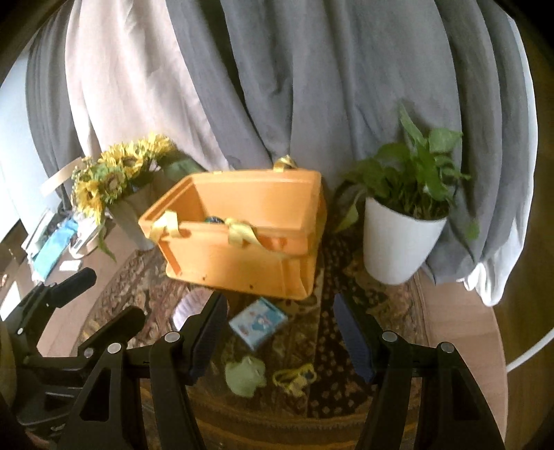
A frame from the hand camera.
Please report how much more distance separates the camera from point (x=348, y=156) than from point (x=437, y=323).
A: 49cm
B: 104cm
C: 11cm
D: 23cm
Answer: C: 11cm
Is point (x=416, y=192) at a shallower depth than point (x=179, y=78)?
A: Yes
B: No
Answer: A: Yes
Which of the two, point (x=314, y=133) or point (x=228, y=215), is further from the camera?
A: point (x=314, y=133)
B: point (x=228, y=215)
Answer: B: point (x=228, y=215)
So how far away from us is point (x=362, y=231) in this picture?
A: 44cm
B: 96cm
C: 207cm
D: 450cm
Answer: A: 44cm
